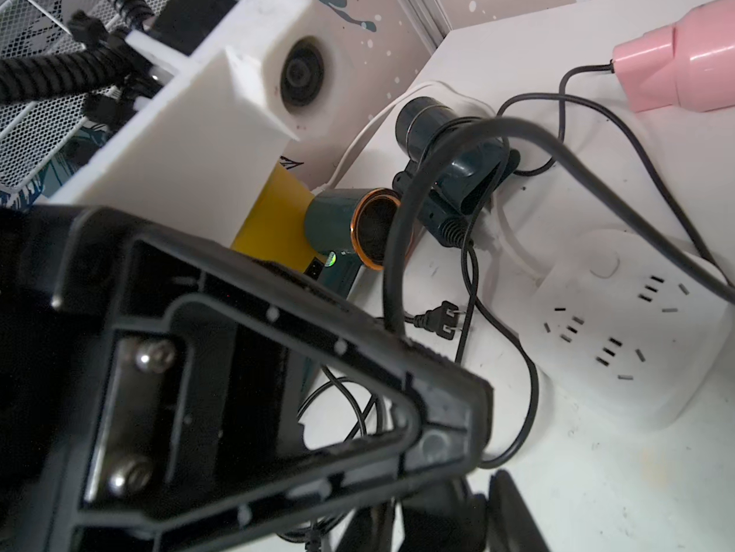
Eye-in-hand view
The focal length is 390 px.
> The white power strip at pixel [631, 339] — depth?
Depth: 19.2 centimeters.
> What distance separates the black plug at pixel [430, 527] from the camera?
Approximately 8.1 centimeters.
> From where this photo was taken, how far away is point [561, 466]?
Point [561, 466] sits about 21.5 centimeters away.
